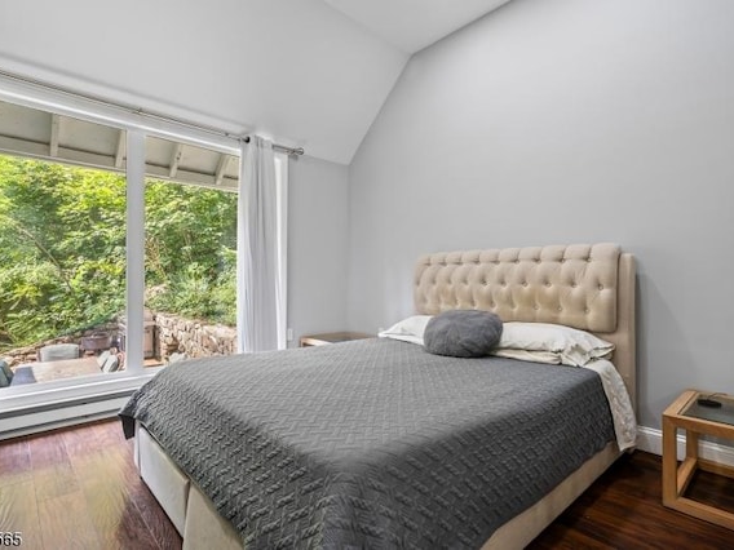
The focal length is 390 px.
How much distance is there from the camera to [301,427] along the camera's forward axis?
117cm

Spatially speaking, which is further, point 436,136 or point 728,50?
point 436,136

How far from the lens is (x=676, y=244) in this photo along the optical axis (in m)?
2.19

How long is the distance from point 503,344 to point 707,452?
1.16 meters

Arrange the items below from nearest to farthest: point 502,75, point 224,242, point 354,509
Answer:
point 354,509
point 502,75
point 224,242

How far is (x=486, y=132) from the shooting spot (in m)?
3.07

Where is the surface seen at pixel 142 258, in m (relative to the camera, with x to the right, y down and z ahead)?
(-1.74, -0.13, 3.04)

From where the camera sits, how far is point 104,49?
8.29ft

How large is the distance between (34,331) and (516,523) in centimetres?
315

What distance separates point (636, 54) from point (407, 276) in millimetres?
2236

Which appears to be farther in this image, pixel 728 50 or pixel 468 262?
pixel 468 262

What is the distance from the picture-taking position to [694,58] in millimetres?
2141

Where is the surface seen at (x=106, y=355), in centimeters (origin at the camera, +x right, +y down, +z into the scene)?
(-199, 62, 299)

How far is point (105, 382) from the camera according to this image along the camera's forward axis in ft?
9.42

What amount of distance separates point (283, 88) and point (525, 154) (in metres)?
2.03

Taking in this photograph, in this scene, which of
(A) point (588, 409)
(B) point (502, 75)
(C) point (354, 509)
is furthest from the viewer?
(B) point (502, 75)

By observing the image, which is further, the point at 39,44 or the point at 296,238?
the point at 296,238

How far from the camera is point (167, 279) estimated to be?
10.6 feet

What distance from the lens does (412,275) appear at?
11.8ft

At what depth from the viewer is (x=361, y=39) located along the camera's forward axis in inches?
129

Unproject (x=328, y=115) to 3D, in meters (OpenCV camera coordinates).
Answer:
(-0.36, -1.51, 3.72)

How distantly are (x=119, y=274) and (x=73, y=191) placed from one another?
663mm

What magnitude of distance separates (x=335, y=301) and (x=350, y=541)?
3386mm
